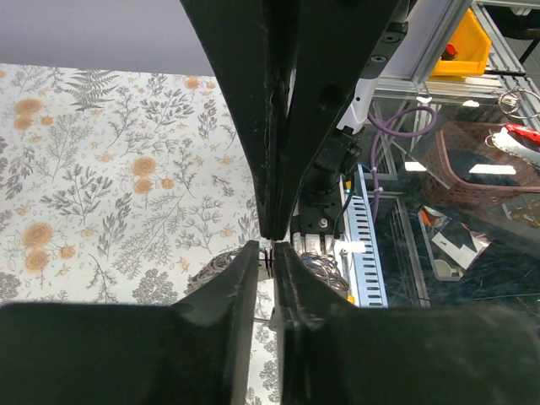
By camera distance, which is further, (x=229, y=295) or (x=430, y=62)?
(x=430, y=62)

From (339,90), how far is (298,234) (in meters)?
0.42

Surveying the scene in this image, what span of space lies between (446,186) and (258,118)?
57.8 centimetres

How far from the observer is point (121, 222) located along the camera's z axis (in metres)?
0.49

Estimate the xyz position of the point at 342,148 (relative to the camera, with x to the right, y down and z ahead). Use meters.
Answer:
(0.092, -0.075, 0.424)

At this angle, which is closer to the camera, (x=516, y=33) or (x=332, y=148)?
(x=332, y=148)

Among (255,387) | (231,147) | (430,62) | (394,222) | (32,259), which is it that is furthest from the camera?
(430,62)

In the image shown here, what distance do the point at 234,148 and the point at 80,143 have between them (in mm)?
266

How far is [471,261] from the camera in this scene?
20.05 inches

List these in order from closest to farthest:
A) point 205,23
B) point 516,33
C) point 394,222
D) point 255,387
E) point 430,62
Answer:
point 205,23 < point 255,387 < point 394,222 < point 430,62 < point 516,33

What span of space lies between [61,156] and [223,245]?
32.1 centimetres

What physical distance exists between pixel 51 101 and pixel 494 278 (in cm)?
82.3

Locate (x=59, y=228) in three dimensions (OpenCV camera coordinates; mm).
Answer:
(-312, 31, 477)

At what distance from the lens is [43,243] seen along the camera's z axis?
0.46 m

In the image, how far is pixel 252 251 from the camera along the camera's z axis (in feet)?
0.40

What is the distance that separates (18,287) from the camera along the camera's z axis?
1.404 feet

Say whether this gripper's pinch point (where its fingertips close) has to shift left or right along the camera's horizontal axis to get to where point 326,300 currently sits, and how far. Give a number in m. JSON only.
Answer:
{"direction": "right", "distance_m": 0.017}

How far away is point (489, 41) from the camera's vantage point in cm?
71.5

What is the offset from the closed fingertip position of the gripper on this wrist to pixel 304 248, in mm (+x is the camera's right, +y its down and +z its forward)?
(53, 44, 348)

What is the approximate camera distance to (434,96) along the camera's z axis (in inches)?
28.33

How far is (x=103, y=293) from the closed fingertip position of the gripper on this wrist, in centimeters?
37.3

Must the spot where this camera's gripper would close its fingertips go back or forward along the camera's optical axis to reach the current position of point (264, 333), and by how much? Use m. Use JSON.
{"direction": "forward", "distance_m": 0.277}

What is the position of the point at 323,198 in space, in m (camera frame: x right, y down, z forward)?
(0.083, -0.013, 0.530)

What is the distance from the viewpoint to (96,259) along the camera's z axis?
45.7 cm

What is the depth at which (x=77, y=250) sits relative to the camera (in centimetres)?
46.2

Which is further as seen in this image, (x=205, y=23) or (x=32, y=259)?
(x=32, y=259)

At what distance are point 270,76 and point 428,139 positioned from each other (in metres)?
0.64
